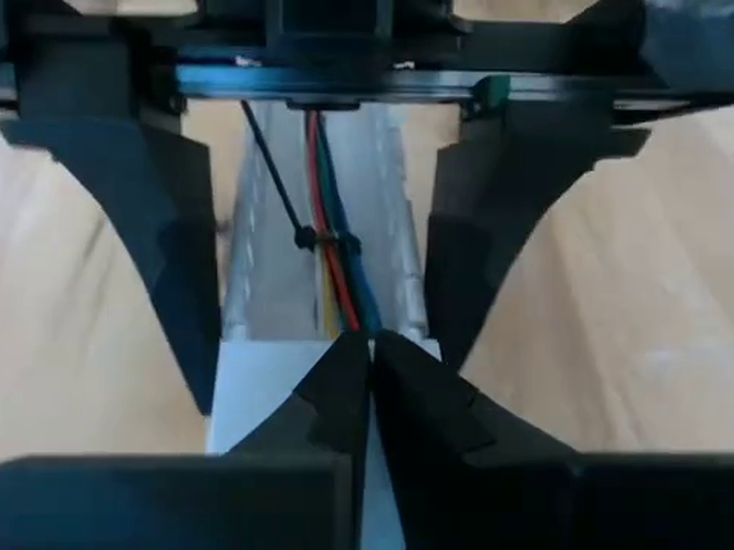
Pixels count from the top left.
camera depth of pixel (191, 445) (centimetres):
14.4
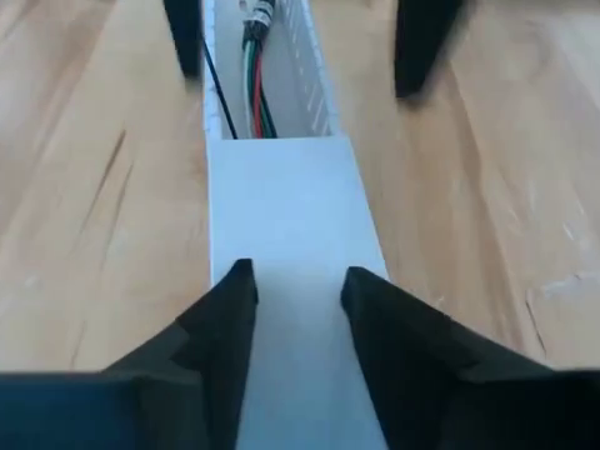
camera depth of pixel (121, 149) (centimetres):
19.1
